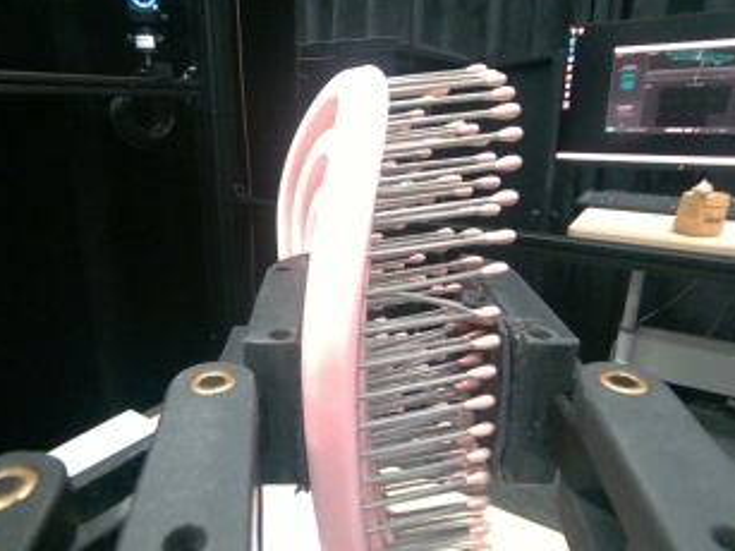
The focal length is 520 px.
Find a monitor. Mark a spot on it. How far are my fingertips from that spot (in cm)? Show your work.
Where the fingertips would meet: pixel (382, 293), depth ≈ 11.2 cm
Monitor: pixel (702, 89), depth ≈ 122.8 cm
Ahead = object depth - fingertip depth = 122.8 - 11.2 = 111.6 cm
Right of the fingertips ≈ 85.0 cm
Down from the fingertips ≈ -41.9 cm
Straight-line distance = √(ahead² + right² + down²) = √(111.6² + 85.0² + (-41.9)²) = 146.4 cm
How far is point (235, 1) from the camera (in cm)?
127.0
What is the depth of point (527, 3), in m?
1.744
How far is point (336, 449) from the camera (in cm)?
7.0
